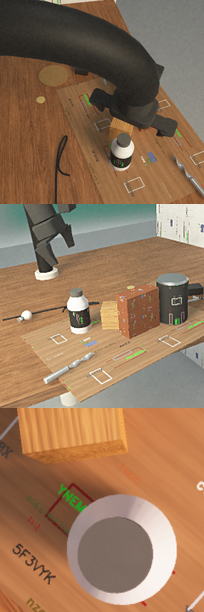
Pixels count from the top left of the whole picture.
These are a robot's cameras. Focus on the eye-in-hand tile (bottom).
Checking: how far is the spot at pixel (150, 564) from my camera right now? 17.9 cm
Estimate the distance that separates the bottle at (121, 549) and the spot at pixel (143, 520). 2.3 cm
Is the spot at pixel (190, 556) less than 50 cm from the camera? yes
When you look at this picture and think about how far things are from the camera, which would you say is nearer, the spot at pixel (72, 554) or the bottle at (121, 549)? the bottle at (121, 549)
